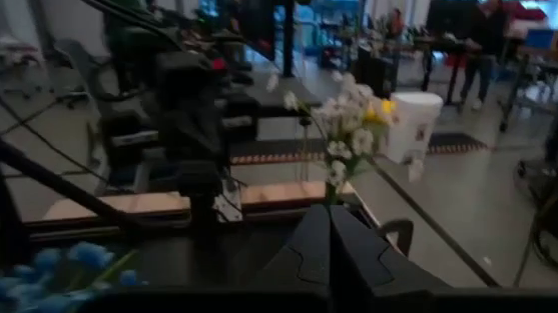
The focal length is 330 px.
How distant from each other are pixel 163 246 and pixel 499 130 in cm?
441.3

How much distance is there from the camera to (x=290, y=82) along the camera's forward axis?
147.5 centimetres

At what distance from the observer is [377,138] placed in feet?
1.720

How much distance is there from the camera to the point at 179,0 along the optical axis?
15.008ft

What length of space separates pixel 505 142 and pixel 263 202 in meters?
3.798

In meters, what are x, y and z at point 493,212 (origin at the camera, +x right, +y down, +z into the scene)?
(1.566, 0.409, 2.287)

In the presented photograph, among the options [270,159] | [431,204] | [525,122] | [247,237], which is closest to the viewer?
[247,237]

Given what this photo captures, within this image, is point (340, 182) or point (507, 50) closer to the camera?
point (340, 182)

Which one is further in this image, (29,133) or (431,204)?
(29,133)

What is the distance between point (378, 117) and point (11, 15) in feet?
19.162

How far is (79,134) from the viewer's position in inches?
131.23

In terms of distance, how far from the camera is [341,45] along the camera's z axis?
17.513ft

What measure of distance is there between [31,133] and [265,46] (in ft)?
10.858

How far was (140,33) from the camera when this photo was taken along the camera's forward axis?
0.419 metres

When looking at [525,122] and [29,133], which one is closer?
[29,133]

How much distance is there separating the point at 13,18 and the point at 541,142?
22.496 ft

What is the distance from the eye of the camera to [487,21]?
3.900 m

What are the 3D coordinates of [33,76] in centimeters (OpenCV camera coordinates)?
(-322.4, -105.3, 447.6)

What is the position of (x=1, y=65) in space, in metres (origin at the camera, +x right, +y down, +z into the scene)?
(-3.619, -1.189, 4.477)

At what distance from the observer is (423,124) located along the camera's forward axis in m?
2.880

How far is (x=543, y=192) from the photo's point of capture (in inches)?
93.75

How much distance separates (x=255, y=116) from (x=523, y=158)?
367.9 cm

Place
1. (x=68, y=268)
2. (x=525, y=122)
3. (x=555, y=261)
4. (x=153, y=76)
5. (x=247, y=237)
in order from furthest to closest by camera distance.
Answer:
(x=525, y=122) → (x=555, y=261) → (x=247, y=237) → (x=153, y=76) → (x=68, y=268)
